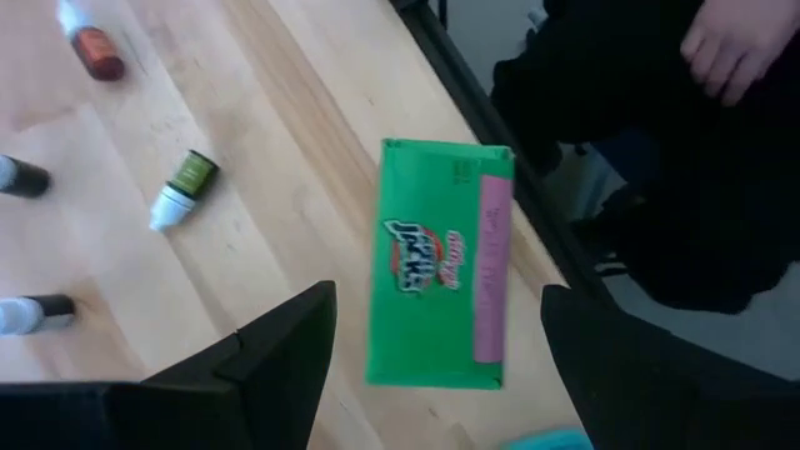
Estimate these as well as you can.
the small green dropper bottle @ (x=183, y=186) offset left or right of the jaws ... Left: 12.8 centimetres
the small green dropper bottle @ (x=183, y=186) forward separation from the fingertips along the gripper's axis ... 11.3 centimetres
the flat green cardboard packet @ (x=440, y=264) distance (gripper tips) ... 1.1 centimetres
